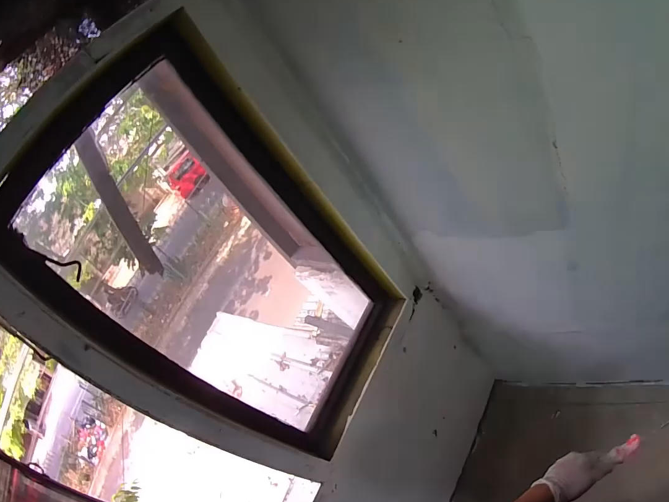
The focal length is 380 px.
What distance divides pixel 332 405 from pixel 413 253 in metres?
0.46

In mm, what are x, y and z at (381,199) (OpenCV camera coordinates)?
(111, -122, 895)

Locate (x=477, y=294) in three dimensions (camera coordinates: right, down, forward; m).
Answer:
(0.420, 0.129, 1.064)

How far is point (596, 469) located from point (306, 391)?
244.4cm

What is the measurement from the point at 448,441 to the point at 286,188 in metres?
1.07

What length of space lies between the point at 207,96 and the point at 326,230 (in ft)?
1.31

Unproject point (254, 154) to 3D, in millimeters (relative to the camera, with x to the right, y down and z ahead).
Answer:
(-169, -195, 749)

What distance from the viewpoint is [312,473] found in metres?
0.82

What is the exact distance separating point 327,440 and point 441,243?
0.59 m

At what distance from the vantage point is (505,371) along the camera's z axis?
139.9 cm

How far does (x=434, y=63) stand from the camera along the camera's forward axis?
1.872ft

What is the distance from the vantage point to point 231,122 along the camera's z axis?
2.324 ft

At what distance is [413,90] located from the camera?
627mm

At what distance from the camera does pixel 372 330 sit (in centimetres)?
104.5

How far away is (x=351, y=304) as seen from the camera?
1.48 m

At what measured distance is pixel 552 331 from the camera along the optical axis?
45.90 inches

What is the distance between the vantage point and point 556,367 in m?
1.30
